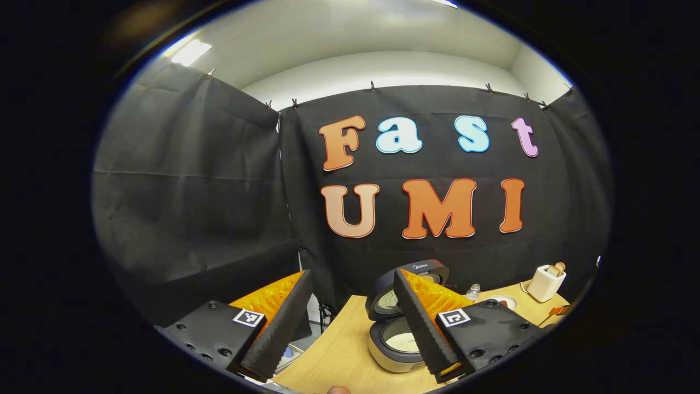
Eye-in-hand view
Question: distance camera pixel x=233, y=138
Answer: About 24.8 inches.

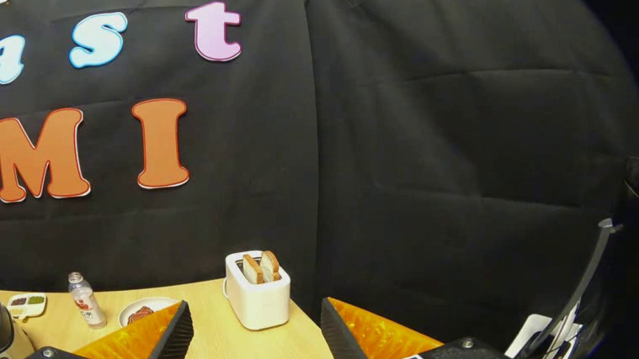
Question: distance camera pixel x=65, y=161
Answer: About 19.3 inches.

